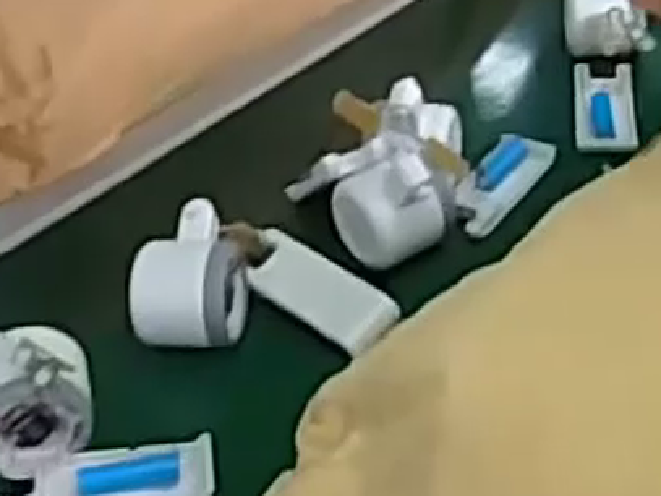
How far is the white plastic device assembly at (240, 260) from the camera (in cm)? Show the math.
Opposite edges: (128, 297), (400, 307)
Real span ≈ 15.2 cm
Span in the image = √((400 − 128)² + (307 − 297)²) = 272 px
Focal length ≈ 1280 px
Distance from the camera = focal length × real span / span in the image = 1280 × 15.2 / 272 = 71.5 cm
